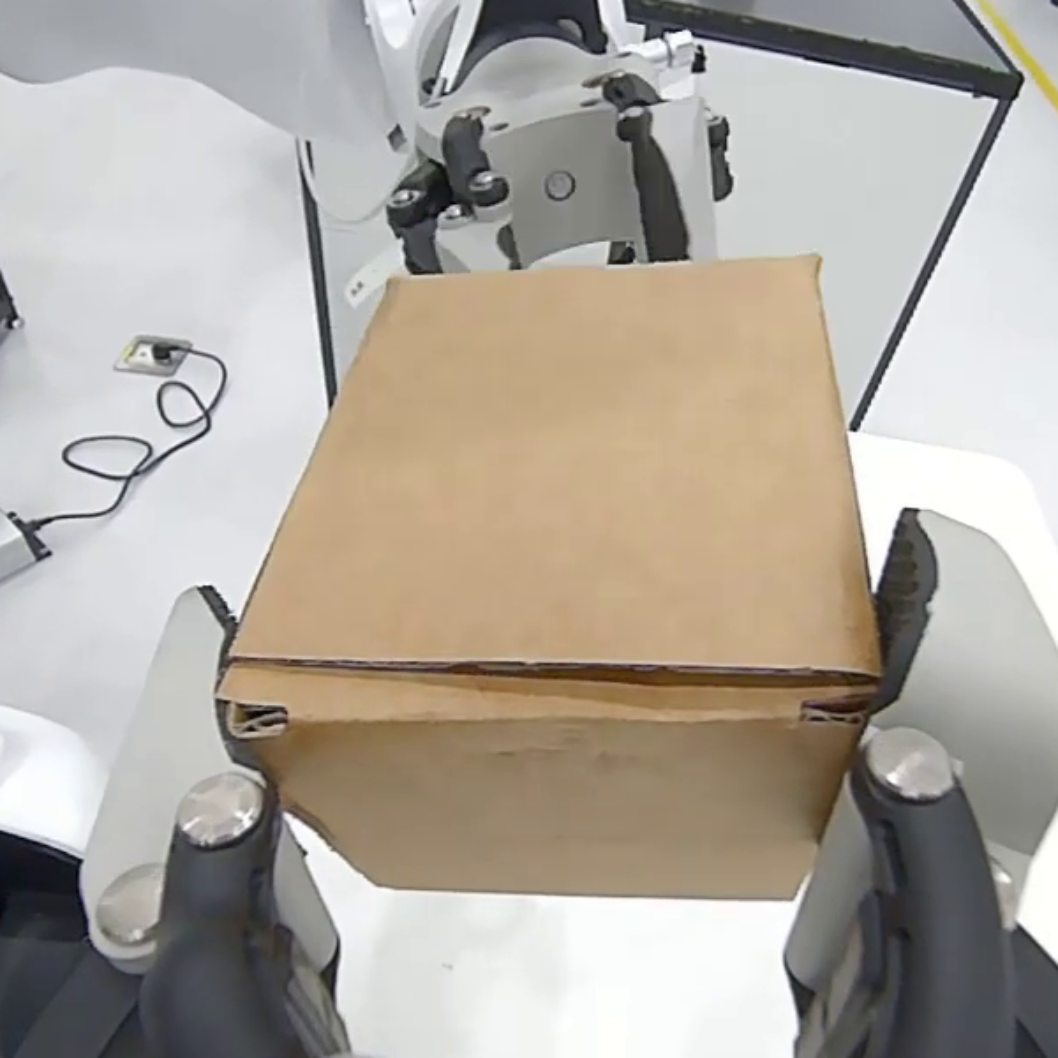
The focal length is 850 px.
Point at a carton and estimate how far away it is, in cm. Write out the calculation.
Location: (565, 508)
Endpoints: (258, 578), (868, 578)
Span in pixels = 868 - 258 = 610 px
True span ~ 7.8 cm
Depth = focal length * true span / span in pixels = 850 * 7.8 / 610 = 10.9 cm
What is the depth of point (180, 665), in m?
0.104
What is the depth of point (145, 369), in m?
1.585
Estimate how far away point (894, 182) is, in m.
0.898
